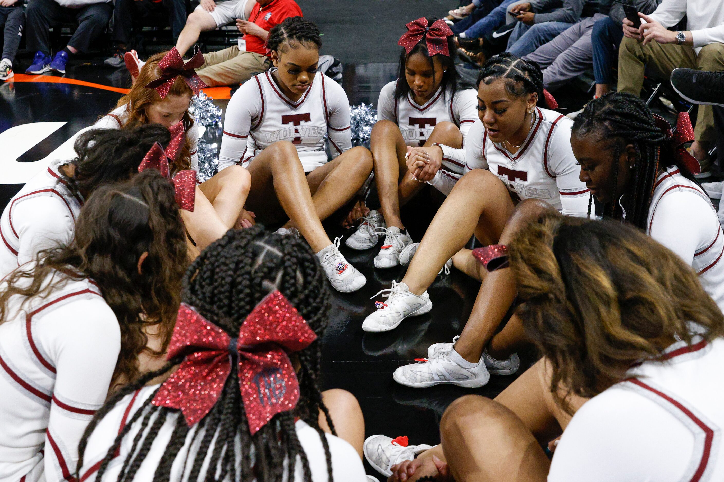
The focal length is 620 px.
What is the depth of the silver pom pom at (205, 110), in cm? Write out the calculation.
Edges: (192, 97), (218, 124)
Actual size ≈ 27.7 cm
Size in pixels = √((218 − 192)² + (124 − 97)²) = 37 px
Distance from the camera = focal length × actual size ÷ size in pixels = 620 × 27.7 ÷ 37 = 464.2 cm
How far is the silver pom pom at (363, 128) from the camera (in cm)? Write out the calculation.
Edges: (363, 102), (363, 146)
Actual size ≈ 29.3 cm
Size in pixels = 146 − 102 = 44 px
Distance from the camera = focal length × actual size ÷ size in pixels = 620 × 29.3 ÷ 44 = 412.9 cm
